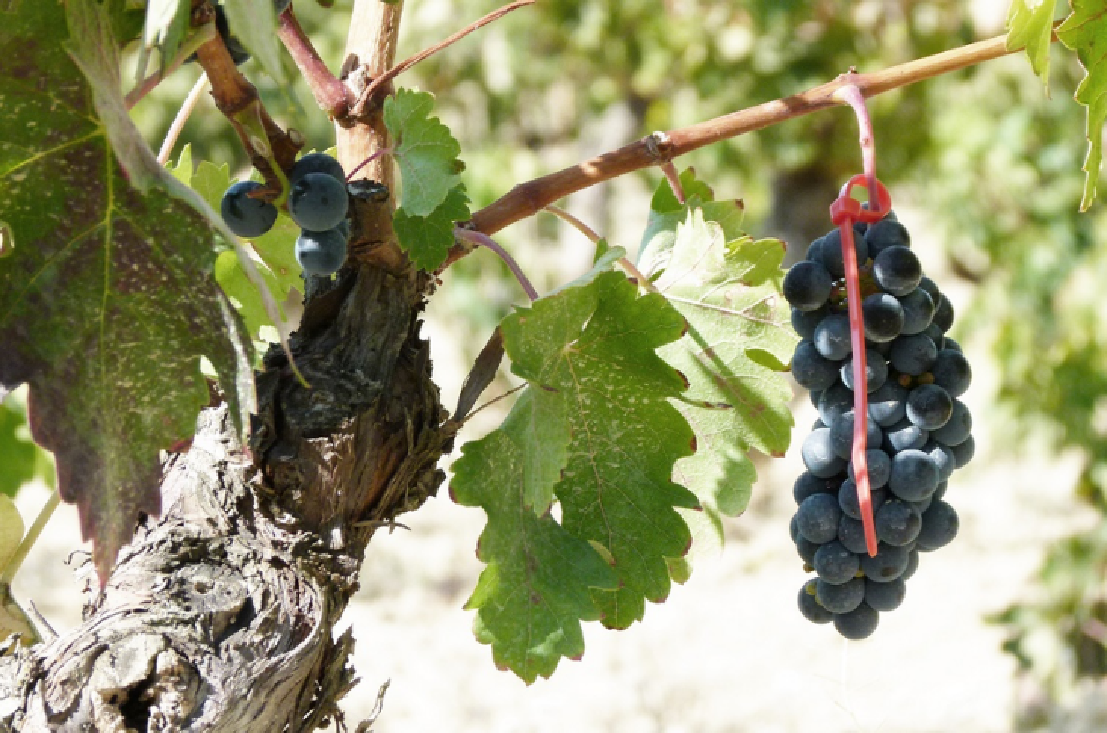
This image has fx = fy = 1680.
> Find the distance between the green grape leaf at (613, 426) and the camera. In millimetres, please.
Approximately 581 mm.
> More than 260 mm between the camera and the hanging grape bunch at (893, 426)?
Yes.
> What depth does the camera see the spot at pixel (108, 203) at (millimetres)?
Approximately 503 mm.
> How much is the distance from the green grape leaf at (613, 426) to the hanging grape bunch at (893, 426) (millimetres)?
Approximately 95 mm.
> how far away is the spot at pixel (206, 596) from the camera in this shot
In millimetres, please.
Approximately 540 mm.
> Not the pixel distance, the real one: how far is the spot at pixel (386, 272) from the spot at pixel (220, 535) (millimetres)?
Approximately 108 mm.
